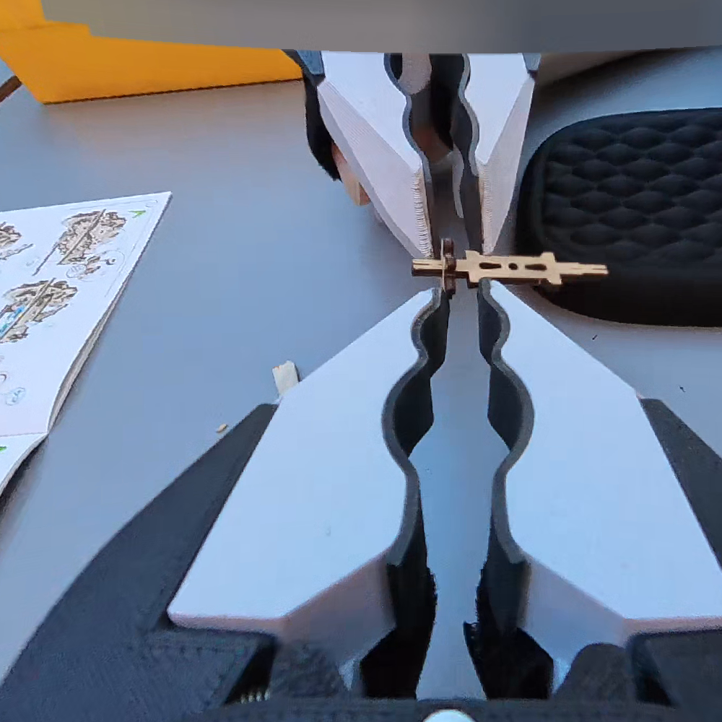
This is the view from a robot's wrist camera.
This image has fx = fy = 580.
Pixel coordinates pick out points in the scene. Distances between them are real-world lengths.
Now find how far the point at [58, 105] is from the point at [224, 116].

I'd say 5.6 inches.

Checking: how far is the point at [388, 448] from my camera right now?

Roughly 3.4 inches.

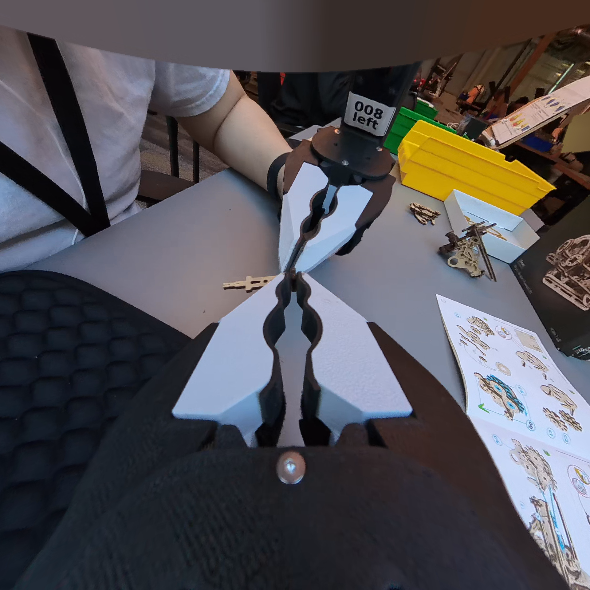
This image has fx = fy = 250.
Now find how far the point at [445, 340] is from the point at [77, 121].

I'd say 14.5 inches.

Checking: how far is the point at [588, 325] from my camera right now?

Roughly 11.3 inches.

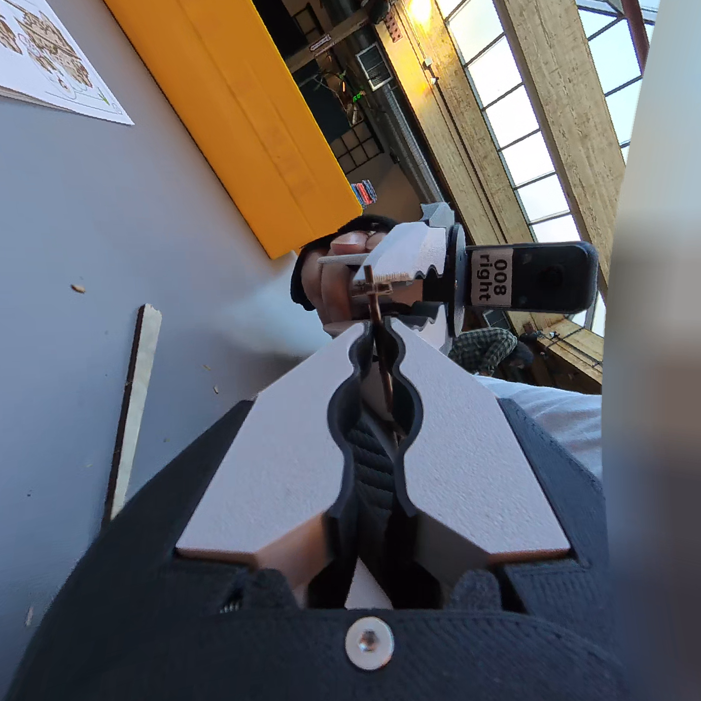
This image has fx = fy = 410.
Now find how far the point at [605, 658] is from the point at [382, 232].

I'd say 8.2 inches.

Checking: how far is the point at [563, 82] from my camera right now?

Roughly 146.0 inches.

